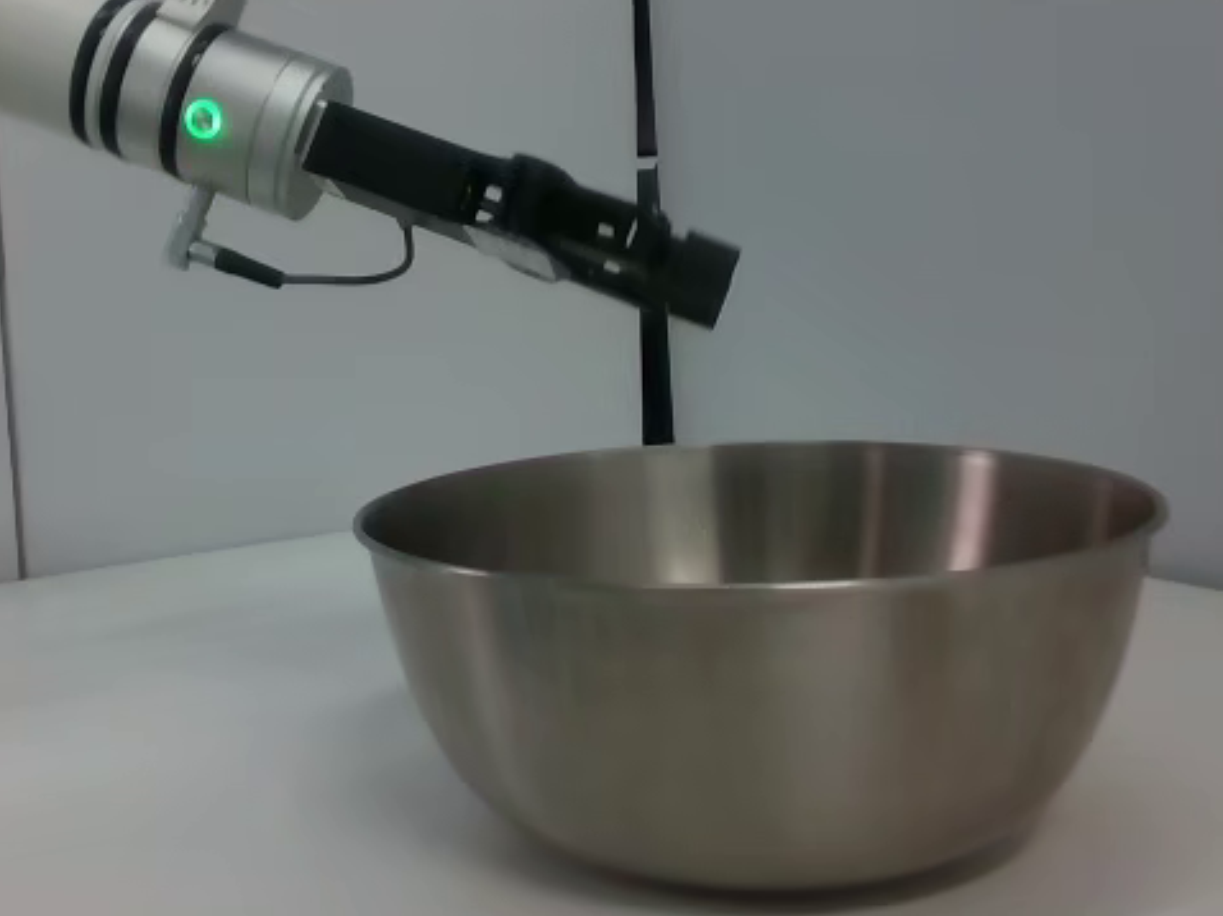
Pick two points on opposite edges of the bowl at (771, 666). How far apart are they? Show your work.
Actual size ≈ 19.4 cm
Edges: (402, 666), (1119, 666)
Size in pixels = 1119 - 402 = 717 px
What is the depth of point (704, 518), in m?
0.575
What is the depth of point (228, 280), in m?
0.899
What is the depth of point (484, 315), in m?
0.980
